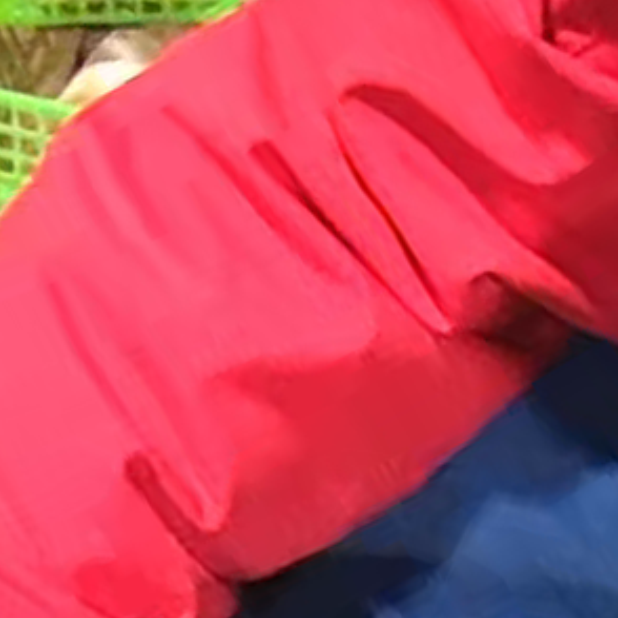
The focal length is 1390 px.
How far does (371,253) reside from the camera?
12.64 inches

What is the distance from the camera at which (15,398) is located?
308 mm

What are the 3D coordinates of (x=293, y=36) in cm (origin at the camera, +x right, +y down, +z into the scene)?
(-0.4, -6.4, 32.6)

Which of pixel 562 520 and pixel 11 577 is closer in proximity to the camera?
pixel 11 577

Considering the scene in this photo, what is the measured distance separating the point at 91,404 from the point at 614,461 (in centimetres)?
14.2

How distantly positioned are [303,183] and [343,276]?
23 millimetres

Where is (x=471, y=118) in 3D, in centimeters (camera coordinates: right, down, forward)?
(3.6, -4.2, 30.9)

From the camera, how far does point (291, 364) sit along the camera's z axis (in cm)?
31.4

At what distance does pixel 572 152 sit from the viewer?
0.985 feet

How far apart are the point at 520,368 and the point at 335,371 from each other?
0.06 m

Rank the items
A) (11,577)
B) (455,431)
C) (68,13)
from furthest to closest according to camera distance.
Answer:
1. (68,13)
2. (455,431)
3. (11,577)

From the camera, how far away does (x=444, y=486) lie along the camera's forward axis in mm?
363

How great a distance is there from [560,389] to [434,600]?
6.4cm

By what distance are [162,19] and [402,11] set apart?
0.54 m

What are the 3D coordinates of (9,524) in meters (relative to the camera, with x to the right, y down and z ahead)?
(-0.065, 0.047, 0.302)

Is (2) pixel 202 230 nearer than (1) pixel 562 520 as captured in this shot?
Yes

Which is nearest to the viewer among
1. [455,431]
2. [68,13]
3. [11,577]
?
[11,577]

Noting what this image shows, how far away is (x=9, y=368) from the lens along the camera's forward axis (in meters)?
0.31

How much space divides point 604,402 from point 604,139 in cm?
9.6

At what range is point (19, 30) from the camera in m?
0.81

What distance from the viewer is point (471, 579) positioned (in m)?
0.36

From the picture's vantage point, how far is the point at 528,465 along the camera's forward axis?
0.36 meters

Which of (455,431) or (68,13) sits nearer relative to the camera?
(455,431)
